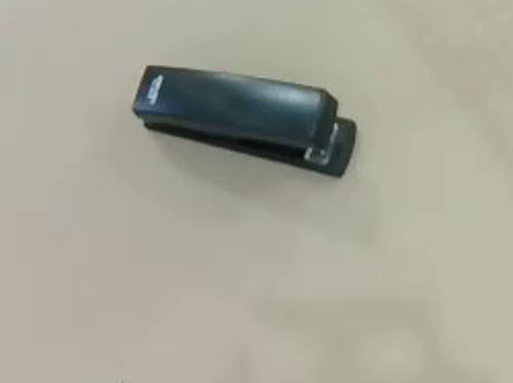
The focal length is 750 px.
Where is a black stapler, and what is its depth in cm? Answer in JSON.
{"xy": [263, 117], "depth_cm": 36.5}
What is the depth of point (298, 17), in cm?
43.3
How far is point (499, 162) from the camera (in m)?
0.397
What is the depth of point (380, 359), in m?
0.385
